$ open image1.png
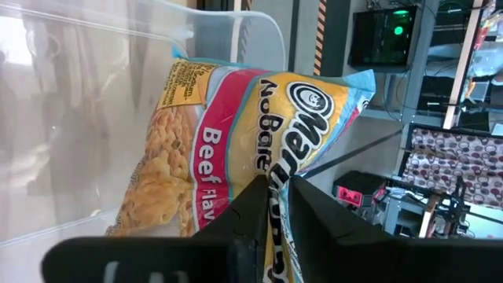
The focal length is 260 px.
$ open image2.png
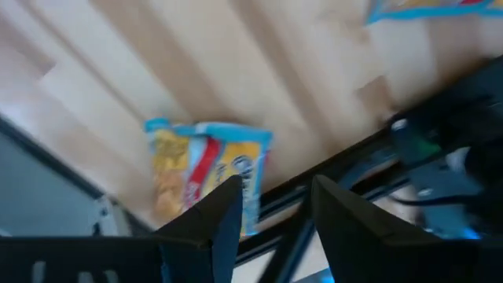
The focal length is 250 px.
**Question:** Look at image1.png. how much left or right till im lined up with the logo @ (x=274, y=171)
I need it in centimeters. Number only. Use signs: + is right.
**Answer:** -0.3

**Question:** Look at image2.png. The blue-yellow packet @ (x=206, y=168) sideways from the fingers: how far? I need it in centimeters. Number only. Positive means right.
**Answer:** -5.7

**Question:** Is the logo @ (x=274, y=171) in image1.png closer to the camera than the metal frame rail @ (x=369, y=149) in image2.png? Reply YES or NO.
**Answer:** YES

